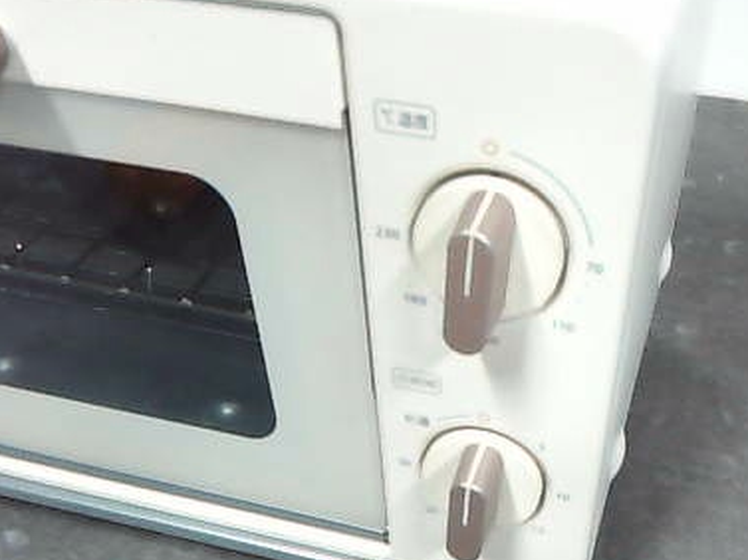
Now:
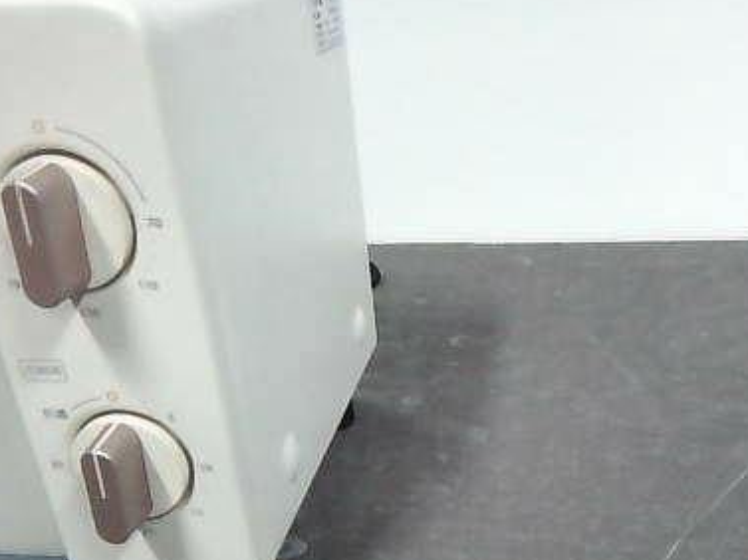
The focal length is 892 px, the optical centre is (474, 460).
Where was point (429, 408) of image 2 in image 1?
[707, 343]
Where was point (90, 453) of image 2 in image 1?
[462, 486]
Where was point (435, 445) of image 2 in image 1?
[718, 399]
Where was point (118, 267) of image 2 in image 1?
[536, 303]
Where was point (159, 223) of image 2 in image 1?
[600, 269]
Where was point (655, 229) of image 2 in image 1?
out of view
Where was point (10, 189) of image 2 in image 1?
[463, 238]
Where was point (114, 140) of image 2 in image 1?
[578, 176]
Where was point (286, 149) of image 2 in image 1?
[686, 108]
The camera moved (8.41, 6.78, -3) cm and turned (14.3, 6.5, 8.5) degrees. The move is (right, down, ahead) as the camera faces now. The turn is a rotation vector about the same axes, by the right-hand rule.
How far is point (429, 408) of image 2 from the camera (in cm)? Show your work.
In image 1: (707, 343)
Lens distortion: small
Corrected for the turn = (707, 343) rotated by (-14.3, -6.5, -8.5) degrees = (598, 541)
Shift in x = 598 − 429 = 169 px
Pixels from centre = 598 − 474 = 124 px
Depth = (focal length × move right − pixels from centre × move ahead) ÷ shift = (892 × 8.41 − 124 × (-3)) ÷ 169 = (7501.72 − (-372)) ÷ 169 = 7873.72 ÷ 169 = 46.6 cm
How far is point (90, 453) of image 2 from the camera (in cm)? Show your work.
In image 1: (462, 486)
Lens distortion: small
Corrected for the turn = (462, 486) rotated by (-14.3, -6.5, -8.5) degrees = (379, 725)
Shift in x = 379 − 90 = 289 px
Pixels from centre = 379 − 474 = -95 px
Depth = (focal length × move right − pixels from centre × move ahead) ÷ shift = (892 × 8.41 − (-95) × (-3)) ÷ 289 = (7501.72 − 285) ÷ 289 = 7216.72 ÷ 289 = 25.0 cm
